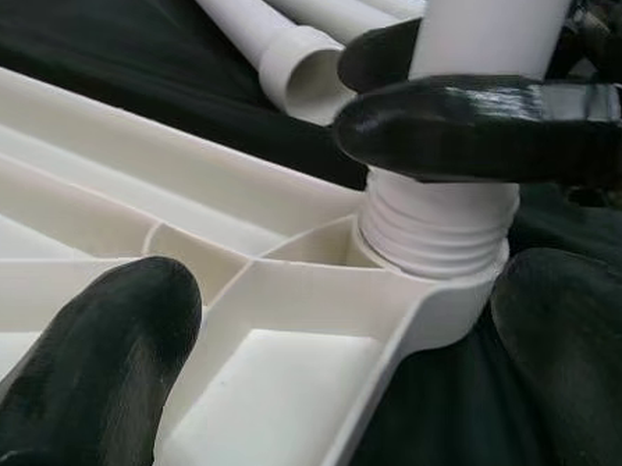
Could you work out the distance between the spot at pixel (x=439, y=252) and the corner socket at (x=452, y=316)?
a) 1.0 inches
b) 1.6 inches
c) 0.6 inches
a) 1.0 inches
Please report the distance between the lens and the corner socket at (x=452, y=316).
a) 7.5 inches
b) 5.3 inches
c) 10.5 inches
a) 7.5 inches
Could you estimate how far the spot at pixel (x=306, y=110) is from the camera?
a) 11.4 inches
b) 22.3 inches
a) 11.4 inches
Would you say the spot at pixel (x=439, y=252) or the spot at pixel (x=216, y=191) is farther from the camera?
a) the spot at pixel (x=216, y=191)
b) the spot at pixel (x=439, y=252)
a) the spot at pixel (x=216, y=191)
